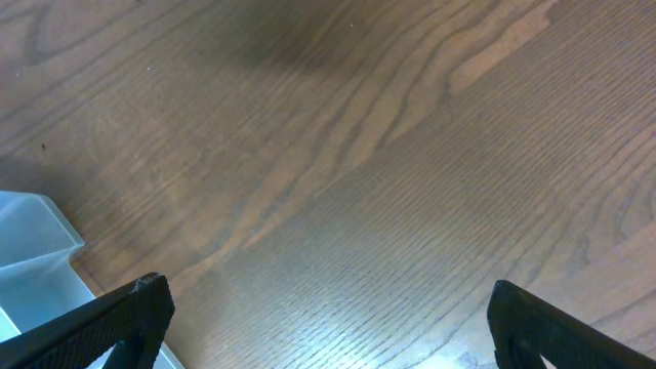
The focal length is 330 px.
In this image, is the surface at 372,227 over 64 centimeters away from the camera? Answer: no
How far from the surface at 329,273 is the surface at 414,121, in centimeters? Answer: 14.9 centimeters
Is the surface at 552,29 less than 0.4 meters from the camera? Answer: yes
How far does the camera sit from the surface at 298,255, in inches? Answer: 11.3 inches
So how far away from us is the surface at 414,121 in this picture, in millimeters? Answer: 283 millimeters
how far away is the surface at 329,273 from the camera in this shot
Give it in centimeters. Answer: 28.6 centimeters
